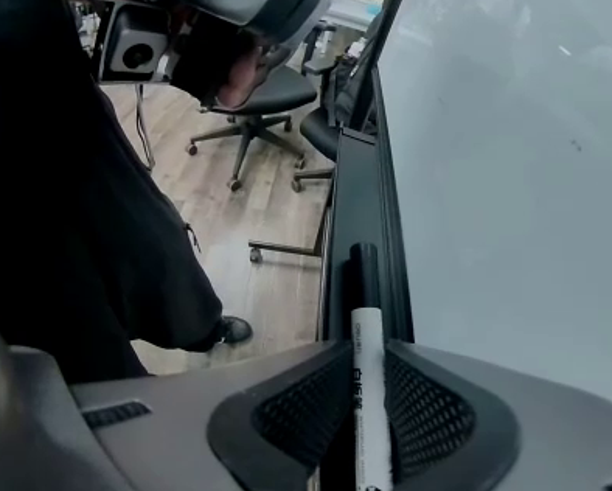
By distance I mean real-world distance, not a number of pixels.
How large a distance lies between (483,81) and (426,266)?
0.102 m

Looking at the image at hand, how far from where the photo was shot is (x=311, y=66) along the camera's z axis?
0.749 metres

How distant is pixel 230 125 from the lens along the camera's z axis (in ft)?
4.767

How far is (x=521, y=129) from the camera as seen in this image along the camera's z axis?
2.22 inches

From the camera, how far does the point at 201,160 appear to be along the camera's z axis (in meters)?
1.319

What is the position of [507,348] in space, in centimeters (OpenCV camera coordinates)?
(6.1, 3.5, 5.4)

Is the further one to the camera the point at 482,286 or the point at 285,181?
the point at 285,181

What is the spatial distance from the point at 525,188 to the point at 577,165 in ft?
0.068

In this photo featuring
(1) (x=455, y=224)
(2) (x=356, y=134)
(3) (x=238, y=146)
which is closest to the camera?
(1) (x=455, y=224)

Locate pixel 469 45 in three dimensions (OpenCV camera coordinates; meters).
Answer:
(0.088, -0.119, 0.087)

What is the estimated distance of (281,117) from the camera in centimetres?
143.4

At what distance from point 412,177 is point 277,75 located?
117.8cm

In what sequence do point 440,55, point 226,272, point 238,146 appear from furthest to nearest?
1. point 238,146
2. point 226,272
3. point 440,55

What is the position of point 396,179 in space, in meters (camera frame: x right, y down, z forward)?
(0.068, -0.051, 0.167)

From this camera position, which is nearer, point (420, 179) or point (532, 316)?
point (532, 316)

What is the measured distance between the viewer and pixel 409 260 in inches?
5.10

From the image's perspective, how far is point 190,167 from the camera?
1.289m

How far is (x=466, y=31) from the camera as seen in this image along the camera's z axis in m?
0.089

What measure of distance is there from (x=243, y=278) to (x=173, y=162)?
833 mm

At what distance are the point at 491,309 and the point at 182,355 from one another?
1039 mm

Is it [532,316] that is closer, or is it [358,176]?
[532,316]

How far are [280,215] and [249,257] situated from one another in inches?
10.31

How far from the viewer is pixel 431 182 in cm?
11.9
